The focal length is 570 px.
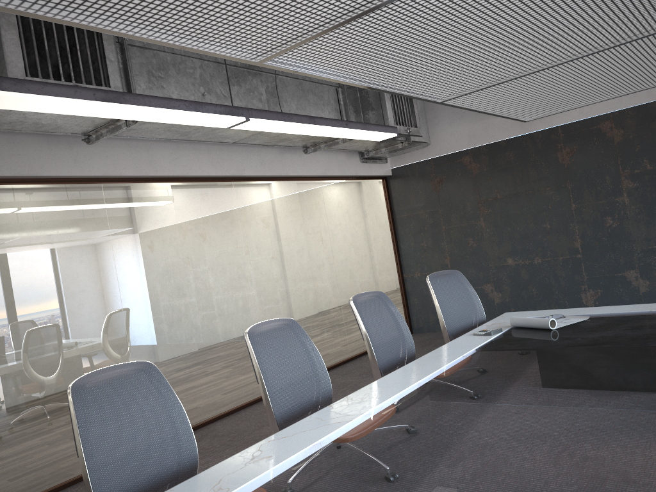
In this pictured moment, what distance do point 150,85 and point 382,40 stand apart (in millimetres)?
2482

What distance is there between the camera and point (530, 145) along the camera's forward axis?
7340 mm

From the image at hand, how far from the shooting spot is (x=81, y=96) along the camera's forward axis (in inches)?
116

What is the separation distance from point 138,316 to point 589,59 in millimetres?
4072

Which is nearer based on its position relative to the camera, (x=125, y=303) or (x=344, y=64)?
(x=344, y=64)

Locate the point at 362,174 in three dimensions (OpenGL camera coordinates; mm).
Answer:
(483, 1007, -8009)

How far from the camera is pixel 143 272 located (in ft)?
17.1

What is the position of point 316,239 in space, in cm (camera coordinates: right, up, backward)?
(-15, 9, -722)

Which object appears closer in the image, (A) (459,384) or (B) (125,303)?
(A) (459,384)

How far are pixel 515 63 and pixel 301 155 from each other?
4.19 meters

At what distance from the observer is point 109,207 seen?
503cm

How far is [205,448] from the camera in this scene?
4810 millimetres

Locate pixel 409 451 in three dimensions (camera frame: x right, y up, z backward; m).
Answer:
(0.29, -0.73, -2.01)

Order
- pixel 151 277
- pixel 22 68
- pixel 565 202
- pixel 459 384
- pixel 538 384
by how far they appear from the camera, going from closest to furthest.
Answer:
pixel 538 384
pixel 459 384
pixel 22 68
pixel 151 277
pixel 565 202

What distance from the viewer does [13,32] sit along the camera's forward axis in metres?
3.13

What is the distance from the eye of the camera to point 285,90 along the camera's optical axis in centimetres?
546

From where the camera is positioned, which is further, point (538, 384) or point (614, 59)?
point (614, 59)

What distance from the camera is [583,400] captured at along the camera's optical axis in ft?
7.34

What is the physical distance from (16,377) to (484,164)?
6.04 metres

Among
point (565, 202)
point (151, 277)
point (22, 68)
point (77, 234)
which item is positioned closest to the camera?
point (22, 68)

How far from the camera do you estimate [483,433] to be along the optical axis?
206cm

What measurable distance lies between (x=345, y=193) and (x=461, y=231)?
1.74 meters

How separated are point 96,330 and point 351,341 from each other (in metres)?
3.58
